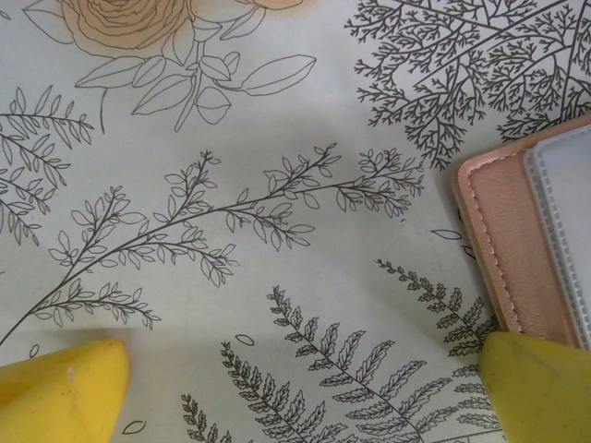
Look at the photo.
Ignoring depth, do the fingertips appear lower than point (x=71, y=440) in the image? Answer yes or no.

No

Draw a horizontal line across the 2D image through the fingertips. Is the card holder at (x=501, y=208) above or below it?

Above

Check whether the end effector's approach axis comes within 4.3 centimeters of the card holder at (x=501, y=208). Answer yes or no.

No

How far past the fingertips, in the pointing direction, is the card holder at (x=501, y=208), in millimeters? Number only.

13

